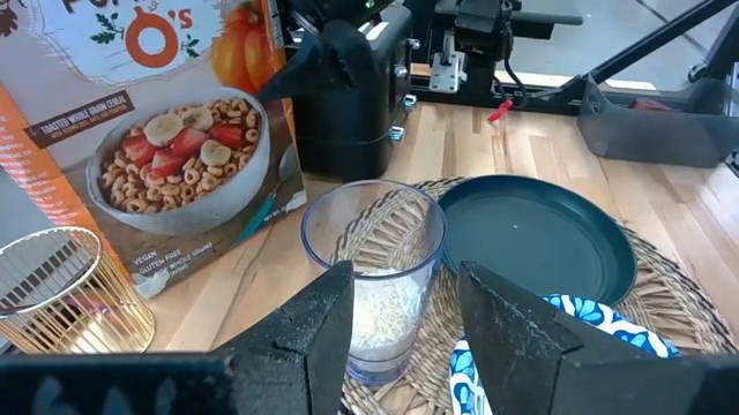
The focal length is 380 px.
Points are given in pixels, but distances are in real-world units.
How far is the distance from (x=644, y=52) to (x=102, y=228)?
0.745 meters

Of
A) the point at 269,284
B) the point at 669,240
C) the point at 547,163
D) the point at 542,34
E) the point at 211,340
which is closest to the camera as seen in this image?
the point at 211,340

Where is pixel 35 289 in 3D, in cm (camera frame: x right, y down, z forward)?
(-24.9, 5.8, 27.3)

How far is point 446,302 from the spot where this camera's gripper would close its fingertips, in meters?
0.266

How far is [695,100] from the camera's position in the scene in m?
0.599

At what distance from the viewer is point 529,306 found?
75mm

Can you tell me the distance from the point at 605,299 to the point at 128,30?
17.55 inches

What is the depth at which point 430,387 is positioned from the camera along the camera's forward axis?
29.8 centimetres

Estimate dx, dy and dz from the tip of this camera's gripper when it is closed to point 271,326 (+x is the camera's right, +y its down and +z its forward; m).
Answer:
(-0.028, 0.002, -0.043)

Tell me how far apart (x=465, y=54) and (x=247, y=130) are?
0.434 m

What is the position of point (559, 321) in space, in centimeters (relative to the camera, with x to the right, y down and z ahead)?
(3.4, 2.0, 6.9)

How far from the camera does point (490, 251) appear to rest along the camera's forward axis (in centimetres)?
39.8

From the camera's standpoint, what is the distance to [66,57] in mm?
239

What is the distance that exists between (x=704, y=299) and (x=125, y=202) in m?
0.544

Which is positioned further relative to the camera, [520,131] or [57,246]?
[520,131]

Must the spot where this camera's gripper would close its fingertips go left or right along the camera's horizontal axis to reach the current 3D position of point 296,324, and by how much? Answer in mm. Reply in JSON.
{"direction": "left", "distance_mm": 24}

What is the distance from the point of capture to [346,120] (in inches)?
17.59

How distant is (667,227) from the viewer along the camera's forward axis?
1.462 ft

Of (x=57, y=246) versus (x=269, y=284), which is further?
(x=269, y=284)

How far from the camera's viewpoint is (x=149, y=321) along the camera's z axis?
333 millimetres

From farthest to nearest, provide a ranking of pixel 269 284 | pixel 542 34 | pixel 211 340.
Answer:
pixel 542 34
pixel 269 284
pixel 211 340

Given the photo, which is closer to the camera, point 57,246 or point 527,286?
point 57,246

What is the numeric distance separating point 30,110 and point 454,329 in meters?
0.355

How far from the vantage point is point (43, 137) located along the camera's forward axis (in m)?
0.251

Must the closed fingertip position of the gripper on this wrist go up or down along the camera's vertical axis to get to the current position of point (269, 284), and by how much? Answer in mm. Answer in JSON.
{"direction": "down", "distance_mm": 55}

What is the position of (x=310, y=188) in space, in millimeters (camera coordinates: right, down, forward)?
(-83, -30, 494)

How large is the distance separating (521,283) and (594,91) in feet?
1.220
